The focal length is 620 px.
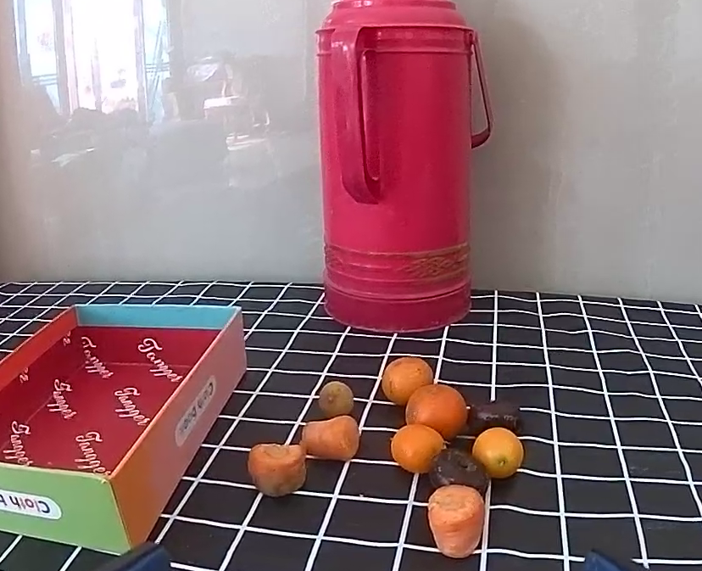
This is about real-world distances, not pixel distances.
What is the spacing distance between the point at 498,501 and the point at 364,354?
0.21 m

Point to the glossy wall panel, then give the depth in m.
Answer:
(123, 81), 0.705 m

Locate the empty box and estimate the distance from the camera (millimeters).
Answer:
[80,411], 457 millimeters

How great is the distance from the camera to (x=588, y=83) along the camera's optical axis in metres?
0.60

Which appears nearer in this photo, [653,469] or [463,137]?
[653,469]

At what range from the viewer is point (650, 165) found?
24.25 inches

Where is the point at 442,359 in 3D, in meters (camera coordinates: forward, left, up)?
(0.526, -0.077, -0.061)

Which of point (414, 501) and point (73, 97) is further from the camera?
point (73, 97)

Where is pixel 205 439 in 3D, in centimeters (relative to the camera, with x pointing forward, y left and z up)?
(42.2, 10.2, -10.5)

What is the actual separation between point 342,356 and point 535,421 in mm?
181

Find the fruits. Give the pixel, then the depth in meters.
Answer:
(437,411), 0.397 meters

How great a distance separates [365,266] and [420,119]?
142 mm

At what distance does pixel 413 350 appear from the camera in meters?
0.54

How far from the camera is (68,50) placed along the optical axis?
70.4 cm

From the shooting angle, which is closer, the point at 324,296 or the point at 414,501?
the point at 414,501

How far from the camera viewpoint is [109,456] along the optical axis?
15.71 inches

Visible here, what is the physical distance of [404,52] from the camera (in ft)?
1.63

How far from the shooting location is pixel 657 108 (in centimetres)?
59.6

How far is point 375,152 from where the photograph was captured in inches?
20.55

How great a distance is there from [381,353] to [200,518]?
0.24 metres
